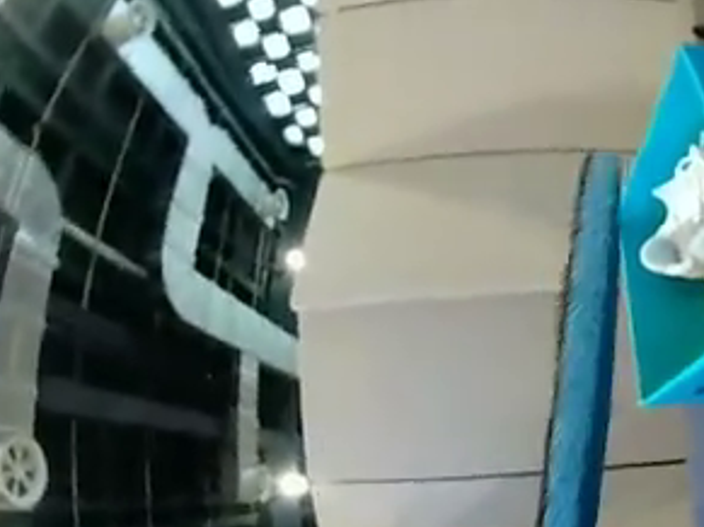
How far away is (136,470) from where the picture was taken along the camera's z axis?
4424 mm

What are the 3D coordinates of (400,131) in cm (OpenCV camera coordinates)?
(18.7, -60.8, 232.1)

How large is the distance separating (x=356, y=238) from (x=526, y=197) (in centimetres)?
71.4

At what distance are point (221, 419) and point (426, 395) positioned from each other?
434.2 centimetres

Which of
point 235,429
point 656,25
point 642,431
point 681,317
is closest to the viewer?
point 681,317

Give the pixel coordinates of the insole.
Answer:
(576, 407)

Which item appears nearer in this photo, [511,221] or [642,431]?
[642,431]

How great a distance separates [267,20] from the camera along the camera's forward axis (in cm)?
519.3

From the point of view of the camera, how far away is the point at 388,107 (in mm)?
2317

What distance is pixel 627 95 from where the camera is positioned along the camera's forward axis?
2028 mm

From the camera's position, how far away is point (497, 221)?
6.515 feet

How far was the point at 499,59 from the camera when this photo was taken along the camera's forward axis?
2151 millimetres

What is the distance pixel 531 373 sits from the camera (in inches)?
67.53

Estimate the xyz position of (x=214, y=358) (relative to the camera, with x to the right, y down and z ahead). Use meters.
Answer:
(-1.610, 0.969, 5.644)

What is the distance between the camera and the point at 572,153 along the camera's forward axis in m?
2.139

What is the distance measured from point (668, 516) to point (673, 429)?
353 mm

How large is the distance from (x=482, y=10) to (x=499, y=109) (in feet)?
1.644

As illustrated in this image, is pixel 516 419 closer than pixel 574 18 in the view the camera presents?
Yes
